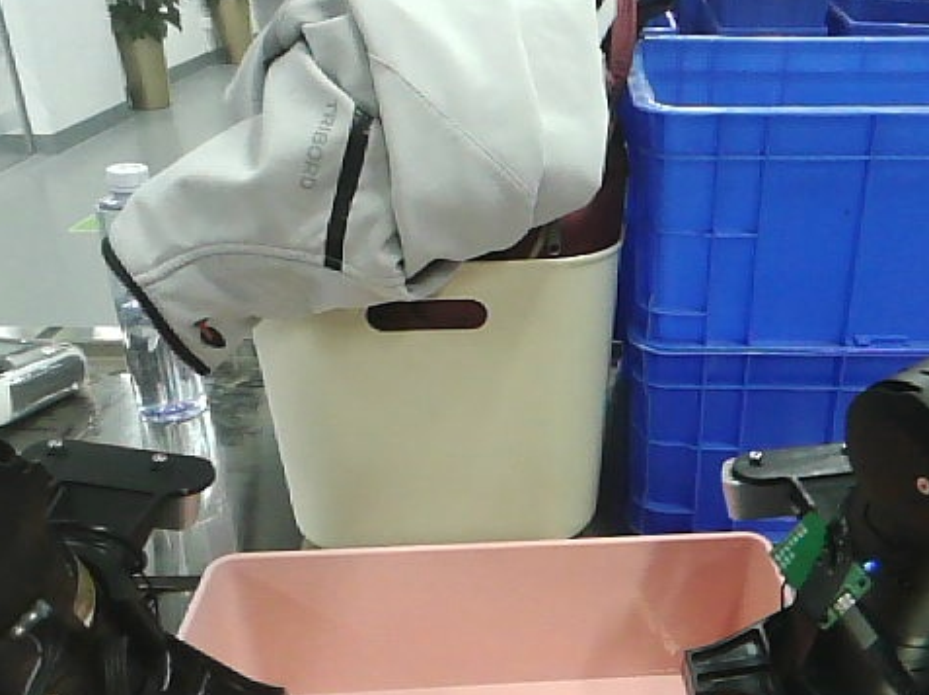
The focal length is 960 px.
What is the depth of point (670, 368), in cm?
66.0
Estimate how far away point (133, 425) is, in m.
0.897
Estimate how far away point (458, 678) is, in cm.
58.9
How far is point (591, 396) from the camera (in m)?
0.666
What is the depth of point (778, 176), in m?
0.595
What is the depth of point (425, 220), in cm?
49.9
